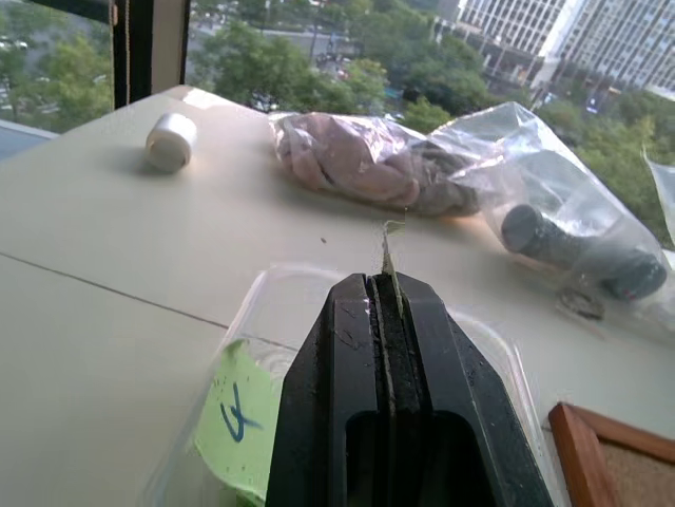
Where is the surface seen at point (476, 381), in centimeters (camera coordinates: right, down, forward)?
(2.1, 1.9, 6.3)

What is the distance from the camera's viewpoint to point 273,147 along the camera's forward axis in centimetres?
50.2

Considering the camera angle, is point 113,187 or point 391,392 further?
point 113,187

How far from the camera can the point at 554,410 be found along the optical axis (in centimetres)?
26.5

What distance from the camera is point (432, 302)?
0.246 ft

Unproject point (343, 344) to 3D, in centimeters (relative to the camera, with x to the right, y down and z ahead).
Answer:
(0.1, 1.4, 6.7)

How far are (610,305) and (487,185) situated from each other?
166mm

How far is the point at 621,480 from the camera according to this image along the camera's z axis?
0.237 meters

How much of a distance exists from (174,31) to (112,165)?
0.604 m

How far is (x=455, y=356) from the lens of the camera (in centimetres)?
6.5

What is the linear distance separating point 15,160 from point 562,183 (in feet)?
1.662

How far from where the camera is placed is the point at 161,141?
1.231 ft

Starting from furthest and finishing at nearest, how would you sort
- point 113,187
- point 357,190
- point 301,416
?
point 357,190
point 113,187
point 301,416

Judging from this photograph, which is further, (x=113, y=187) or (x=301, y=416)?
(x=113, y=187)

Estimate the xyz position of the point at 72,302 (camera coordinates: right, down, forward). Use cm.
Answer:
(-15.3, 2.5, 23.6)

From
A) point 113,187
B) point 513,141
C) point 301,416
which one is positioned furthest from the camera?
point 513,141

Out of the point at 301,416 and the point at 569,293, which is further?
the point at 569,293

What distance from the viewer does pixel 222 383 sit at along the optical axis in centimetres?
17.4

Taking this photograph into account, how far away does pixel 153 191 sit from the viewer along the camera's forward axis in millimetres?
354

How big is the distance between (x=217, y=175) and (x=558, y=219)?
1.108ft

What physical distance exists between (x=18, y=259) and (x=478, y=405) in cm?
29.0

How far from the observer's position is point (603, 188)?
445 mm
